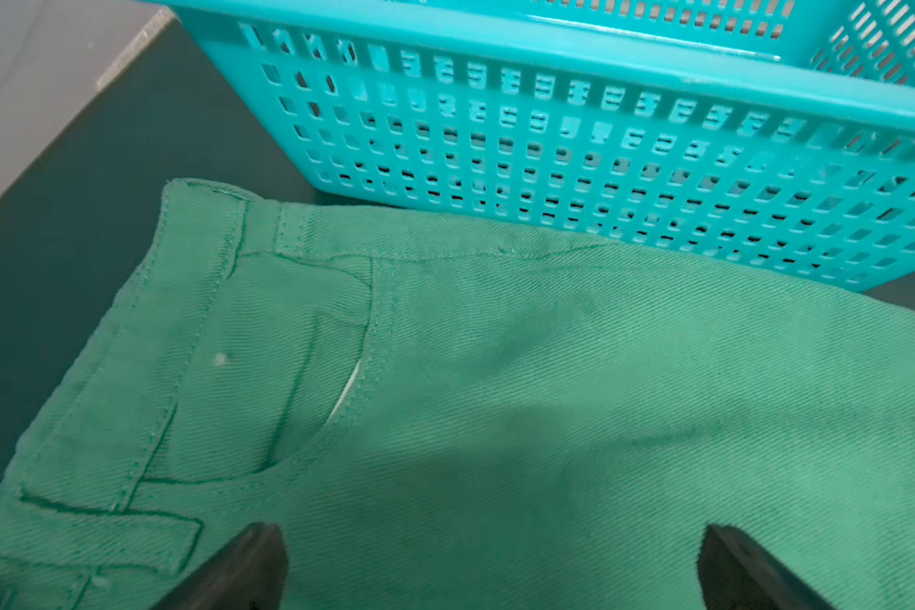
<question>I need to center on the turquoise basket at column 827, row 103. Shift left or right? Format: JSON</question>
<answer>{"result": "right"}</answer>
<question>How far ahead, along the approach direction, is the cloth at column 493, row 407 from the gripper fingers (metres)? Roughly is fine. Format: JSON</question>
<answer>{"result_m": 0.07}</answer>
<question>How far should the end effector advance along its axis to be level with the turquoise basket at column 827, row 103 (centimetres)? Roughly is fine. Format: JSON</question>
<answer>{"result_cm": 6}</answer>
